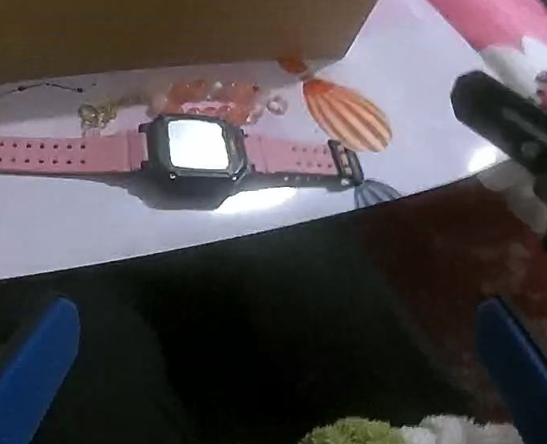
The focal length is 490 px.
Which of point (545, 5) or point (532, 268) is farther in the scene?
point (545, 5)

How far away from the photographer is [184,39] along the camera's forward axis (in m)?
0.264

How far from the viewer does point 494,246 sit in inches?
17.11

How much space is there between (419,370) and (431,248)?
9.91 inches

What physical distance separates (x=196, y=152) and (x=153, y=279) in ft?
0.209

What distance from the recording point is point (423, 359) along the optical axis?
0.259 metres

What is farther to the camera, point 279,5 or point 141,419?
point 279,5

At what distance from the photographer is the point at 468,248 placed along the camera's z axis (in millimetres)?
454

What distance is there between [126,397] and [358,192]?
169mm

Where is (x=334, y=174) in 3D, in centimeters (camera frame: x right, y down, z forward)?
(3.4, -2.6, 27.2)

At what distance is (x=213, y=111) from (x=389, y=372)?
0.168m

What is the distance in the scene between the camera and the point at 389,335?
0.257 metres

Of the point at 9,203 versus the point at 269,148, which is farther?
the point at 269,148

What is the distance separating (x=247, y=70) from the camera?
1.000 ft

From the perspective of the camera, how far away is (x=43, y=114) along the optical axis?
0.745 ft

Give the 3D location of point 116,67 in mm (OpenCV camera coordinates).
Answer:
(-89, -86, 258)

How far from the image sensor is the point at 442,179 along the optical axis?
314 millimetres

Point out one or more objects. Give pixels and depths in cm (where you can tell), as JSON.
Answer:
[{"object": "pink watch", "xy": [160, 152], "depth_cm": 22.3}, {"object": "orange bead bracelet", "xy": [216, 96]}, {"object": "thin chain", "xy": [22, 88]}]
